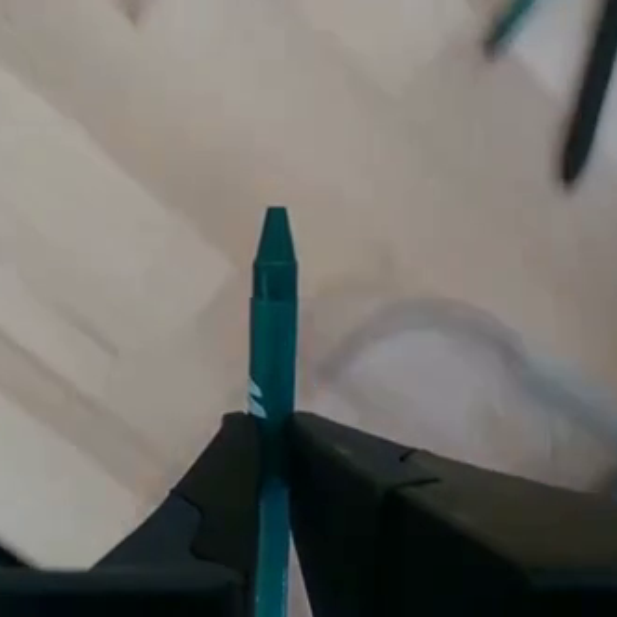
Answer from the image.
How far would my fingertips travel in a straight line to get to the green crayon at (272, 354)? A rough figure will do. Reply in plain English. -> Looks like 2 cm.
